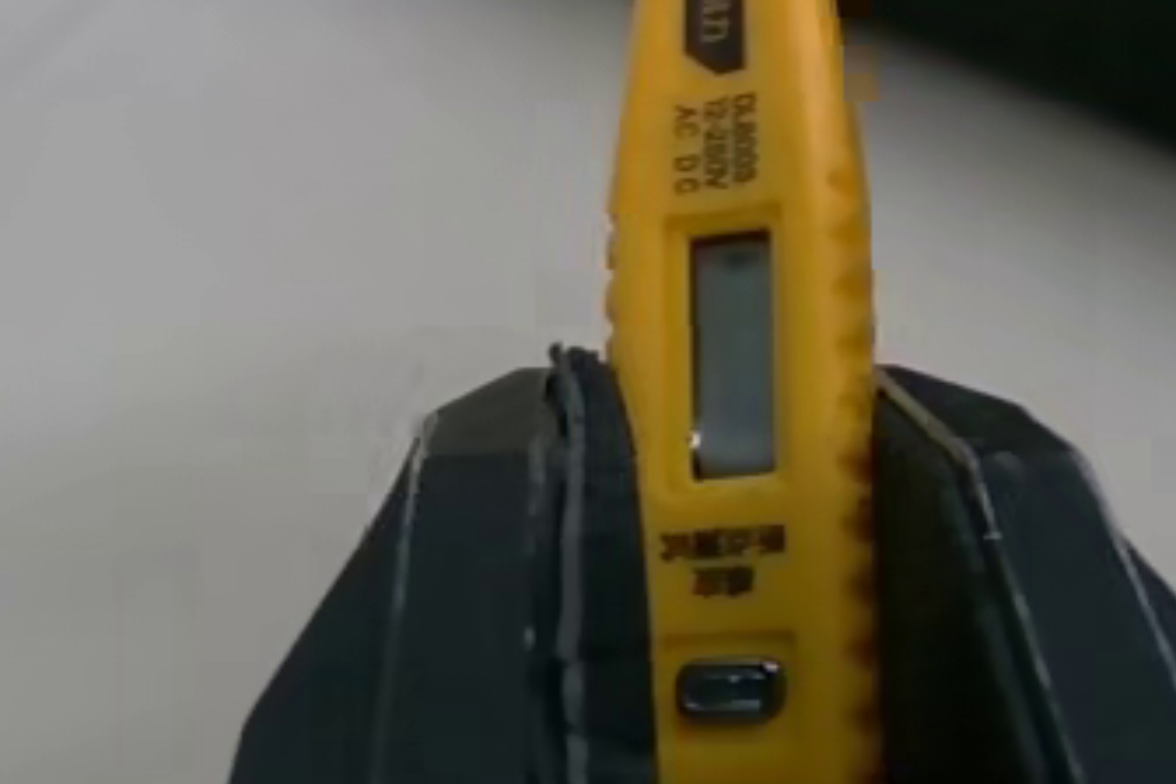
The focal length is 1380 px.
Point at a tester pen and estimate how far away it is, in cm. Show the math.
Position in the image: (736, 355)
Edge pixels: (616, 376), (871, 365)
Apparent span = √((871 − 616)² + (376 − 365)²) = 255 px
Real span ≈ 1.6 cm
Distance = focal length × real span / apparent span = 1380 × 1.6 / 255 = 8.7 cm
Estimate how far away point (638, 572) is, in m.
0.07
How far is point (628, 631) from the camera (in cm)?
6.6
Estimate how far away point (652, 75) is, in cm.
9.3
